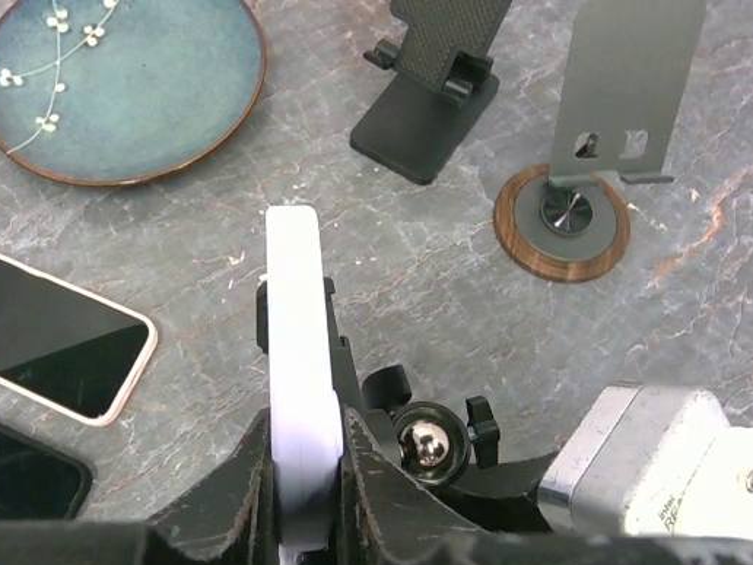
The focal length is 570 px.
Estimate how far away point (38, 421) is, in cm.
35.3
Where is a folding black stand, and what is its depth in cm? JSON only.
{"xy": [428, 110], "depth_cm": 42.2}
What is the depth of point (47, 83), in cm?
42.8
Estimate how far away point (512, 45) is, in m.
0.454
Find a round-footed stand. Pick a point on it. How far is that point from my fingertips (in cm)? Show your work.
Where the fingertips would meet: pixel (311, 424), depth ≈ 14.9 cm
Round-footed stand: pixel (564, 234), depth ≈ 38.3 cm
Ahead = object depth − fingertip depth = 38.3 − 14.9 = 23.4 cm
Right of the fingertips ≈ 16.8 cm
Down from the fingertips ≈ -9.8 cm
Straight-line distance = √(ahead² + right² + down²) = √(23.4² + 16.8² + (-9.8)²) = 30.4 cm
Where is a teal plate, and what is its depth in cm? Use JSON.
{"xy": [99, 91], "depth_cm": 42.7}
